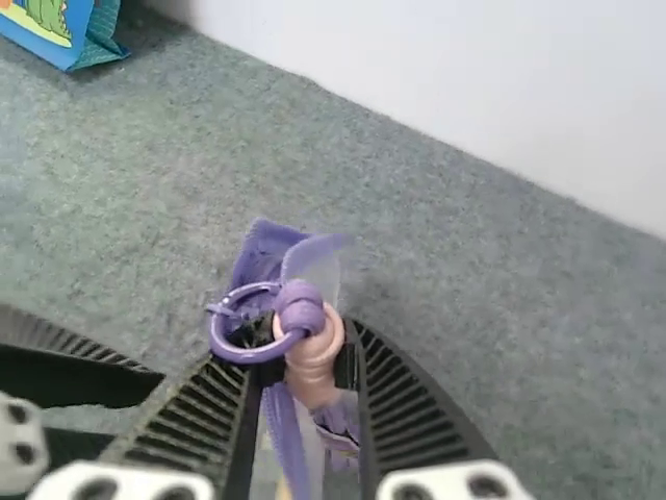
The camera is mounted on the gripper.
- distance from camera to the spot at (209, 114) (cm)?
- 50.0 cm
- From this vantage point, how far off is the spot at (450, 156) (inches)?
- 19.6 in
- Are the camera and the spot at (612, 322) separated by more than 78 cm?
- No
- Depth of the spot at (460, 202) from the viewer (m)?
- 0.461 m
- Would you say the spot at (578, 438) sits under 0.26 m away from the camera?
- No
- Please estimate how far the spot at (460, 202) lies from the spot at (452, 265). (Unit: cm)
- 7.7 cm
